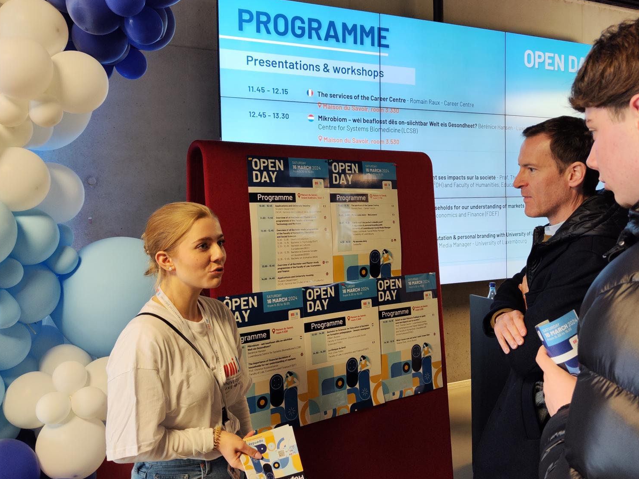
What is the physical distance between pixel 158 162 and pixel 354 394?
2045 mm

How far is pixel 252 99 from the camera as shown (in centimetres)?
394

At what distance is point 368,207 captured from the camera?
2.82 meters

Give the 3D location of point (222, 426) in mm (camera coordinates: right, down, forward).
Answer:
(-274, 531, 1791)

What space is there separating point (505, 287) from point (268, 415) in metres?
1.06

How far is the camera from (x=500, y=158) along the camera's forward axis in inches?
193

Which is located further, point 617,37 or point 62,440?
point 62,440

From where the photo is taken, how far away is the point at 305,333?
8.58ft

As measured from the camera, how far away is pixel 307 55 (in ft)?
13.6

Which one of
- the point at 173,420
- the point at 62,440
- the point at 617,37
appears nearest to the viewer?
the point at 617,37

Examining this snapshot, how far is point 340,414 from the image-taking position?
8.87 ft

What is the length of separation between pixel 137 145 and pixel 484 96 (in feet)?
8.77

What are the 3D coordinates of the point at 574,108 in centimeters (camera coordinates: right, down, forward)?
(44, -22, 102)

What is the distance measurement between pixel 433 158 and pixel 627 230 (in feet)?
12.4

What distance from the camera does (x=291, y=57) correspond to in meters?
4.08

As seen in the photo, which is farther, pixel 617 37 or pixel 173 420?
pixel 173 420

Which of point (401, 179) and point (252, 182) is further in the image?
point (401, 179)

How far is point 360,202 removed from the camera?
9.19ft

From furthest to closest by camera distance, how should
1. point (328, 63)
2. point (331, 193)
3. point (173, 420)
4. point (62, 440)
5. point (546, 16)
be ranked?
point (546, 16)
point (328, 63)
point (331, 193)
point (62, 440)
point (173, 420)

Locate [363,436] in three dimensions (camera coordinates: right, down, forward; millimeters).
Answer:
(197, 874, 2769)

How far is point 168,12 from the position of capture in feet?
8.28

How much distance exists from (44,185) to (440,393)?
6.63ft

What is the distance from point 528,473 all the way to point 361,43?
333cm
